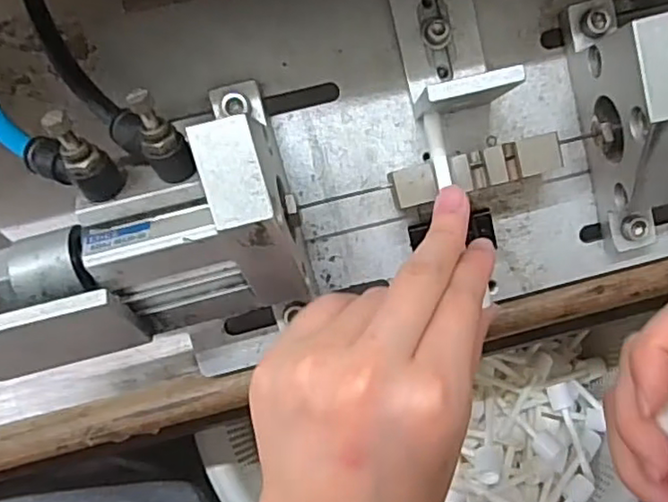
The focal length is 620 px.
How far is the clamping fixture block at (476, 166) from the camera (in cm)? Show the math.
Edge pixels: (391, 192), (561, 150)
True span: about 7.2 cm
Span in pixels = sqrt((561 - 391)^2 + (192 - 150)^2) = 175 px
Distance from the camera = focal length * true span / span in pixels = 620 * 7.2 / 175 = 25.5 cm
